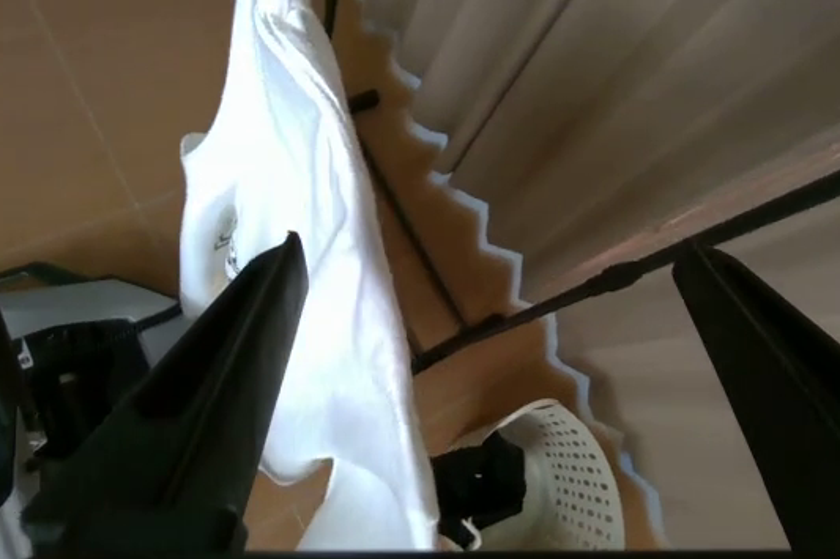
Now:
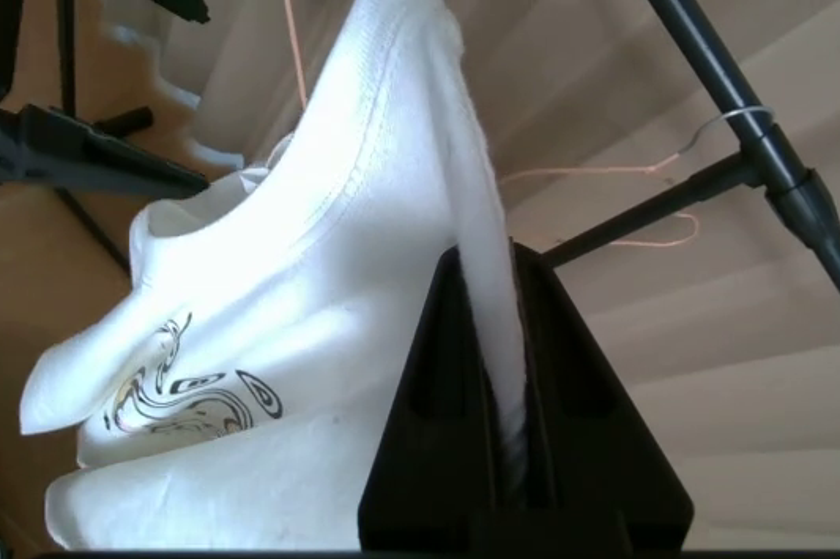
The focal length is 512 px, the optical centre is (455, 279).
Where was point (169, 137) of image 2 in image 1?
[389, 116]
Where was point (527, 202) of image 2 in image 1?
[715, 194]
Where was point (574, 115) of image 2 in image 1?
[779, 102]
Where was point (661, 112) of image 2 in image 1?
out of view
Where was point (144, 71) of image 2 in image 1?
[383, 58]
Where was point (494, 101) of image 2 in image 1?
[692, 86]
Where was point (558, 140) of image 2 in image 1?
[758, 129]
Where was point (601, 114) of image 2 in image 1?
[811, 100]
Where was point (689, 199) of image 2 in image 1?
out of view
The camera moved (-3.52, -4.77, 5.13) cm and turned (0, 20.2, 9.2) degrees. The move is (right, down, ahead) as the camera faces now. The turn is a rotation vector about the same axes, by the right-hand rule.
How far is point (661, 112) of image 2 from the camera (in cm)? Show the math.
Same point in image 1: out of view, so can't triangulate
Depth by eye: about 61.0 cm
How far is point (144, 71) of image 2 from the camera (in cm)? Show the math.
Same point in image 1: (383, 58)
Lens distortion: small
With the camera's turn undone = (383, 58) rotated by (0, -20.2, -9.2) degrees = (139, 60)
Disparity in y = 60 - 71 = -11 px
Pixels from centre = 60 - 279 = -219 px
Depth = (focal length * move down - pixels from centre * move ahead) / disparity = (512 * (-4.77) - (-219) * 5.13) / (-11) = (-2442.24 - (-1123.47)) / (-11) = -1318.77 / (-11) = 119.9 cm
